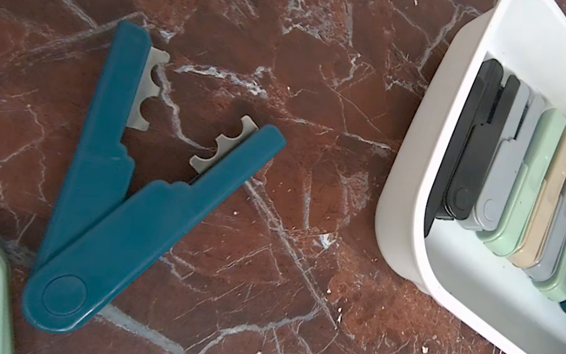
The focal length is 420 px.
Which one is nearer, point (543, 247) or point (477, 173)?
point (477, 173)

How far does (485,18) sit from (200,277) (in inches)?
9.94

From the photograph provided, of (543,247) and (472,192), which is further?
(543,247)

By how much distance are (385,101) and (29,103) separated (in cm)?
21.7

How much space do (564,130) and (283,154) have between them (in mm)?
277

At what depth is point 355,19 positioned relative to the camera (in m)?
0.311

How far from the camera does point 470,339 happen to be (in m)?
0.343

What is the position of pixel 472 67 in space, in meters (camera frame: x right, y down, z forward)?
(0.126, -0.069, 0.259)

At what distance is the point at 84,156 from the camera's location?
0.742ft

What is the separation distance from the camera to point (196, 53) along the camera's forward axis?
0.268 m

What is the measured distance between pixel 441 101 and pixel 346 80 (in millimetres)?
72

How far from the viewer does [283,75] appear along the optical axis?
28.8 cm

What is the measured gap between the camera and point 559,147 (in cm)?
35.2

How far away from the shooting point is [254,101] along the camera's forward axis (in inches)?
11.04

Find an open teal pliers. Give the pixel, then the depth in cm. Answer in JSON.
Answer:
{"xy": [124, 201], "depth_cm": 22.9}

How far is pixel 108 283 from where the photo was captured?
22.3 cm

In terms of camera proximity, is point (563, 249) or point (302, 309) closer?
point (302, 309)

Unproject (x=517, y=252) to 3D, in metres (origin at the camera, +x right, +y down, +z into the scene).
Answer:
(0.200, 0.061, 0.328)
